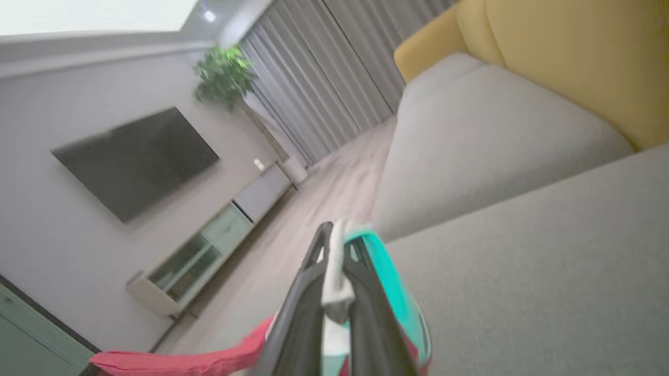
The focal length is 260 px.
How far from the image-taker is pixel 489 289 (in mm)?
308

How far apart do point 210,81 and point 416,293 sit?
11.919ft

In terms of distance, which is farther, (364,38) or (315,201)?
(364,38)

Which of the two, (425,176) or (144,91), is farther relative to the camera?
(144,91)

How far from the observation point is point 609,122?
0.502m

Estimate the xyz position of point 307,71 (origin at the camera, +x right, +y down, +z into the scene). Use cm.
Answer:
(-38.8, -193.4, 359.8)

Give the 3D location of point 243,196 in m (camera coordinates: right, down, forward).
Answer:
(-0.947, -0.125, 2.662)

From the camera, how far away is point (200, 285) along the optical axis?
7.089 feet

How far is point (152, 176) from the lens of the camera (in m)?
2.308

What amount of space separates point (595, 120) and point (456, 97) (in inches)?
25.72

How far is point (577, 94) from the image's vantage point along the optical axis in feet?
1.987

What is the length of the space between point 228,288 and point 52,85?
2.197 m

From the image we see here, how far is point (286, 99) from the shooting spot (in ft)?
12.746

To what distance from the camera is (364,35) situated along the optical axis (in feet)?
10.513

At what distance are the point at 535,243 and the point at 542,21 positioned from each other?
663 millimetres

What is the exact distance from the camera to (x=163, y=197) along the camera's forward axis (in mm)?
2330

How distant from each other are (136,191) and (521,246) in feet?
8.824

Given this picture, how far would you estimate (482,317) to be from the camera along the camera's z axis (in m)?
0.287

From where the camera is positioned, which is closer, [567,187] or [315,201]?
[567,187]

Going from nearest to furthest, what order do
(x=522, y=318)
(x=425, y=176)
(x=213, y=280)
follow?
(x=522, y=318) < (x=425, y=176) < (x=213, y=280)

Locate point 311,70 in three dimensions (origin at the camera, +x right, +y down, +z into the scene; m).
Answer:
(-0.328, -1.935, 3.585)

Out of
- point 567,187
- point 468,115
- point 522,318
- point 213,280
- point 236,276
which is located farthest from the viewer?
point 213,280

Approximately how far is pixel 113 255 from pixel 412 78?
120.90 inches
